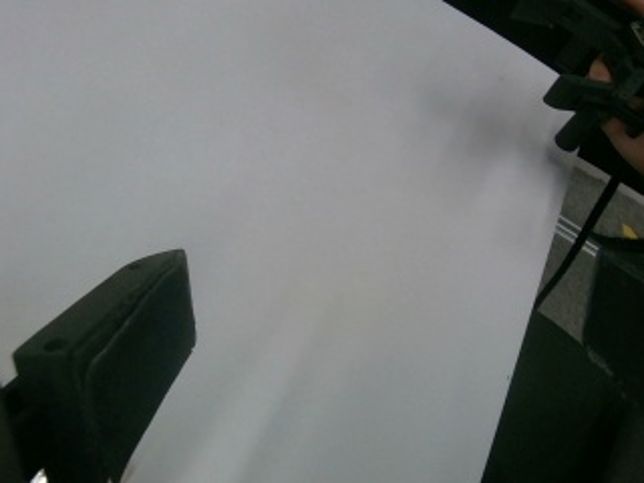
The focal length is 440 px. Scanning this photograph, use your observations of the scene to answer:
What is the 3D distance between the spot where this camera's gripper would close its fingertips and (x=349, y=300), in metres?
0.179

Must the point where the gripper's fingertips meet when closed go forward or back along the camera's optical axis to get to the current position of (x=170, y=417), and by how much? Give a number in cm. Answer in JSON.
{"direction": "forward", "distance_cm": 11.5}

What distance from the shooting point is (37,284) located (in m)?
0.246

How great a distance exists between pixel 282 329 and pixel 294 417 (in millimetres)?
52

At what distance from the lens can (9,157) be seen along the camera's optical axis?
0.916 ft

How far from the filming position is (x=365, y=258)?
1.017 feet

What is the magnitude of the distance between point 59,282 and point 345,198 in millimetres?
192

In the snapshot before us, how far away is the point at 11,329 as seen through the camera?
23.2cm

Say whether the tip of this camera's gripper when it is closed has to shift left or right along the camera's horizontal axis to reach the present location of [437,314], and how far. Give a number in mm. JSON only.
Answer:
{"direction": "right", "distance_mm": 65}

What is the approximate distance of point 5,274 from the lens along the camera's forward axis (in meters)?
0.245

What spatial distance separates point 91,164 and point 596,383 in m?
0.510

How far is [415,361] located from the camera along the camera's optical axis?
0.279 meters

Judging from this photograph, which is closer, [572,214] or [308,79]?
[308,79]

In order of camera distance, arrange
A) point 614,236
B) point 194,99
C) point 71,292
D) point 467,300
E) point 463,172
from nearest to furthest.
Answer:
point 71,292 < point 467,300 < point 194,99 < point 463,172 < point 614,236

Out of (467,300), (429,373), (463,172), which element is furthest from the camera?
(463,172)

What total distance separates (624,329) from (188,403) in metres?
0.212

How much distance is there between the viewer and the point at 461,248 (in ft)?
1.108

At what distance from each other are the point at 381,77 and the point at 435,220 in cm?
16.3

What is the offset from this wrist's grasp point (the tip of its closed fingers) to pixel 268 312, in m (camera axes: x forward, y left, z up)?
(0.158, 0.048, -0.036)

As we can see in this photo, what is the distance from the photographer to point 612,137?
0.368 m

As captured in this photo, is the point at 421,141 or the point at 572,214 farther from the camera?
the point at 572,214

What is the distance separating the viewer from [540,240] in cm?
36.5

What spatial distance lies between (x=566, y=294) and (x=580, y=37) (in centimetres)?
106.6

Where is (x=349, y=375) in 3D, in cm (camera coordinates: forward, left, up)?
(26.3, -1.7, -8.1)

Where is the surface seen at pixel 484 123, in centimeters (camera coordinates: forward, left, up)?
(42.6, -16.1, 11.7)

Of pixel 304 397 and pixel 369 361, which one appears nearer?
pixel 304 397

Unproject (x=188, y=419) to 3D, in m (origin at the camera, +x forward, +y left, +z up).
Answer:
(0.230, 0.069, -0.092)
